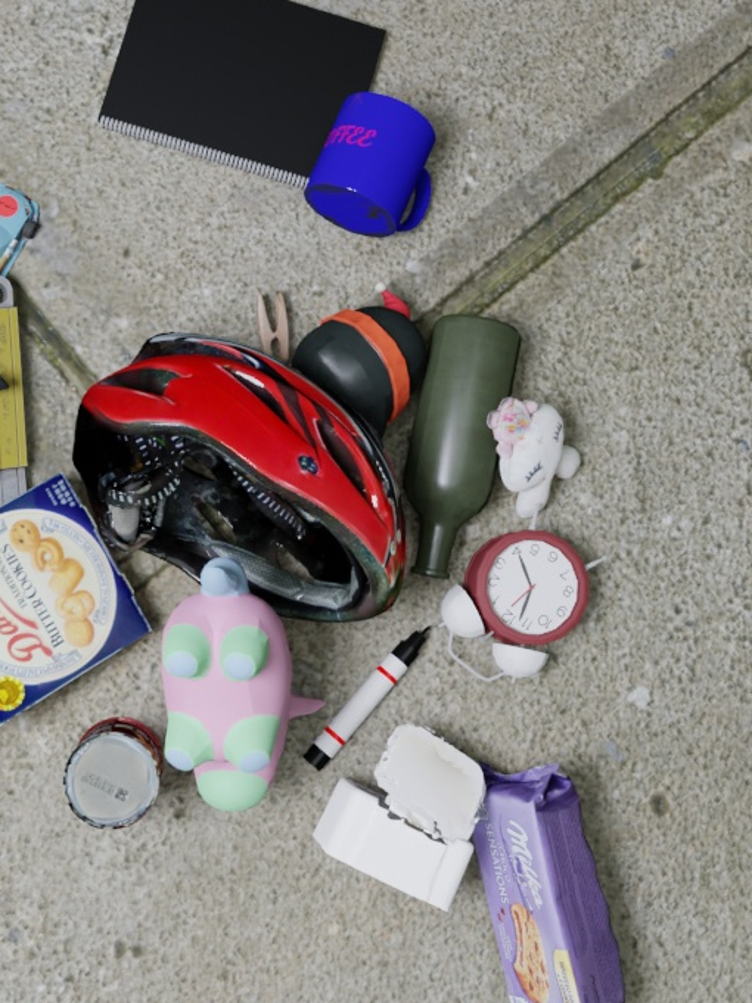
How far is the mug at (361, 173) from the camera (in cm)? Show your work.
Edge pixels: (370, 92), (370, 237)
Real span ≈ 11.7 cm
Apparent span = 237 − 92 = 145 px
Focal length ≈ 1350 px
Depth = focal length × real span ÷ apparent span = 1350 × 11.7 ÷ 145 = 108.9 cm
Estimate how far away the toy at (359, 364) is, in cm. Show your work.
Edge pixels: (313, 328), (406, 408)
Real span ≈ 9.7 cm
Apparent span = √((406 − 313)² + (408 − 328)²) = 123 px
Depth = focal length × real span ÷ apparent span = 1350 × 9.7 ÷ 123 = 106.5 cm
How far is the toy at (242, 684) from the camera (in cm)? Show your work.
Edge pixels: (228, 557), (228, 812)
Real span ≈ 18.5 cm
Apparent span = 812 − 557 = 255 px
Depth = focal length × real span ÷ apparent span = 1350 × 18.5 ÷ 255 = 97.9 cm
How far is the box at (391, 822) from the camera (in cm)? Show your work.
Edge pixels: (443, 739), (375, 879)
Real span ≈ 12.0 cm
Apparent span = √((443 − 375)² + (879 − 739)²) = 156 px
Depth = focal length × real span ÷ apparent span = 1350 × 12.0 ÷ 156 = 103.8 cm
